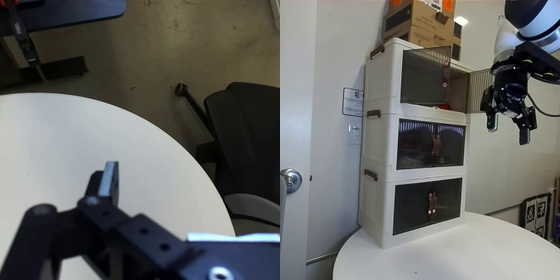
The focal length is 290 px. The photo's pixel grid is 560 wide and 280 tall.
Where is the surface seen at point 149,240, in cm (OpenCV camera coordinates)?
(0.3, 3.1, 8.8)

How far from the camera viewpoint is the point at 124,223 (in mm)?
98

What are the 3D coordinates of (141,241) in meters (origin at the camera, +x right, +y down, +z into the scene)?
(0.001, 0.031, 0.088)

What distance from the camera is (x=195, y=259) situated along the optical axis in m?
0.08

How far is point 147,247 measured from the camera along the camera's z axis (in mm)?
86

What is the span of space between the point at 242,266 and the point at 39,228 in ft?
0.22

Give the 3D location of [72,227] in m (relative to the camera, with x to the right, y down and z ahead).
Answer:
(-0.026, 0.034, 0.111)

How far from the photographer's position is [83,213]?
11.1 cm

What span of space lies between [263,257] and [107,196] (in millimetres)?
65

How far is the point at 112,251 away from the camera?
99 mm

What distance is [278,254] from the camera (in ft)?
0.30

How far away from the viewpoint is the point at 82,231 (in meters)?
0.11

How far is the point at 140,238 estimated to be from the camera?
0.09 metres

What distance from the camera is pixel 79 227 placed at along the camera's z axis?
112 mm
